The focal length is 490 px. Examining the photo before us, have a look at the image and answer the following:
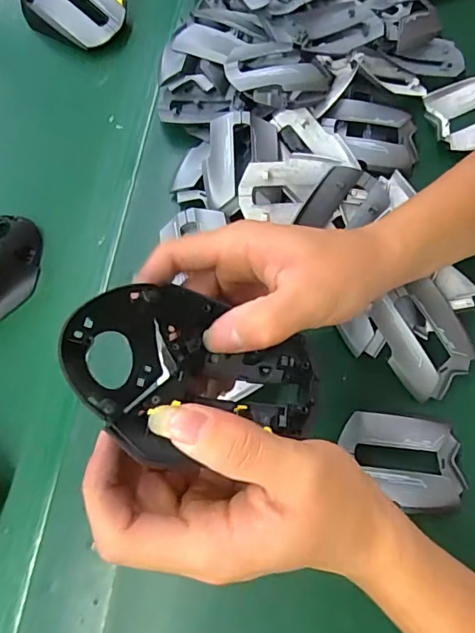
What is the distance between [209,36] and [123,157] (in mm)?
126

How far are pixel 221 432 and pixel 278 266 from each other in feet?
0.29

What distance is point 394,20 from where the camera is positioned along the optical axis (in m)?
0.42

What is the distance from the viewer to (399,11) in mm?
424

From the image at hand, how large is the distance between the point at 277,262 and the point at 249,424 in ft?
0.27

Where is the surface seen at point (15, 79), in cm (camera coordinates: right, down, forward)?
(-20.1, -21.8, 44.7)

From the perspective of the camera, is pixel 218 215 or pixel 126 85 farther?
pixel 126 85

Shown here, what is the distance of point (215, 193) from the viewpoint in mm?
368

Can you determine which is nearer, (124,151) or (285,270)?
(285,270)

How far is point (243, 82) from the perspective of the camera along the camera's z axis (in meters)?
0.37

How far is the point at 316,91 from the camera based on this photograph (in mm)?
372

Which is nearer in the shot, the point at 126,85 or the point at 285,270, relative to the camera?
the point at 285,270

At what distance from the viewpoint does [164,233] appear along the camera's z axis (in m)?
0.37

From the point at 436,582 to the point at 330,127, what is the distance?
0.31 metres

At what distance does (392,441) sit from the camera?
319 millimetres

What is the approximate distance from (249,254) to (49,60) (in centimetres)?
35.2

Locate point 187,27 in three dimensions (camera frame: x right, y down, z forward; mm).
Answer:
(-42, -248, 403)

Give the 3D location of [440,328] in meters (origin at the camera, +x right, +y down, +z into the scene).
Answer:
(0.140, 0.007, 0.327)

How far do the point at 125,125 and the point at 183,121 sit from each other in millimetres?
65

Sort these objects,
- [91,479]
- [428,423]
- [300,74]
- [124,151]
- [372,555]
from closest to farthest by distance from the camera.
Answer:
[91,479], [372,555], [428,423], [300,74], [124,151]

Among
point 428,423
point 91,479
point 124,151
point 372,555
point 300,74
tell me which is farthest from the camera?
point 124,151

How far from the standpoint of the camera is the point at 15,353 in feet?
1.29

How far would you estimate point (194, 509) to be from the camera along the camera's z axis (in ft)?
0.70
